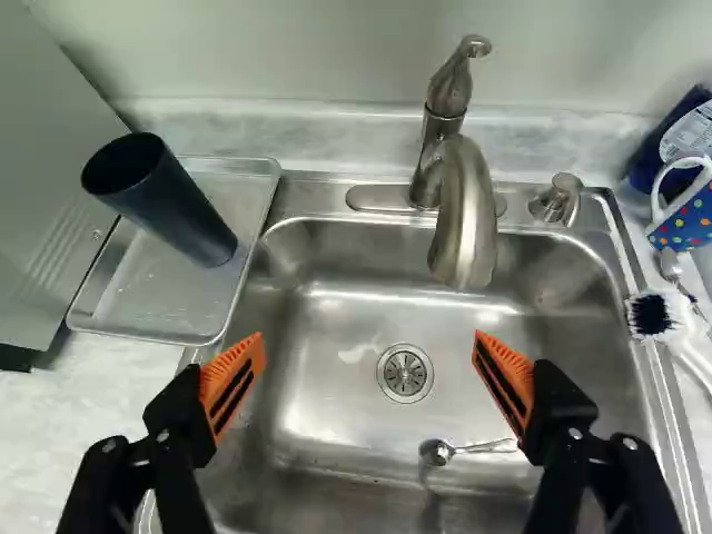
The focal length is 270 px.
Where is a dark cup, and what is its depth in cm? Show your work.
Pixel: (161, 205)
Opposite edges: (147, 229), (185, 170)
Size in pixels = sqrt((185 - 147)**2 + (229 - 170)**2) = 70 px
Actual size ~ 8.0 cm
Depth = focal length * actual size / size in pixels = 270 * 8.0 / 70 = 30.9 cm
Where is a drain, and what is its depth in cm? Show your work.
Pixel: (404, 372)
Opposite edges: (384, 352), (426, 394)
Size in pixels = sqrt((426 - 384)**2 + (394 - 352)**2) = 59 px
Actual size ~ 11.3 cm
Depth = focal length * actual size / size in pixels = 270 * 11.3 / 59 = 51.7 cm
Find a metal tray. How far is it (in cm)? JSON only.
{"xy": [141, 292], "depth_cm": 39.1}
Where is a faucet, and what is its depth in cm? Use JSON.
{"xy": [451, 177], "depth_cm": 20.2}
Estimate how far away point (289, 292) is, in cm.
54.8
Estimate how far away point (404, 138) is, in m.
0.430
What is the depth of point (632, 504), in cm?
8.1
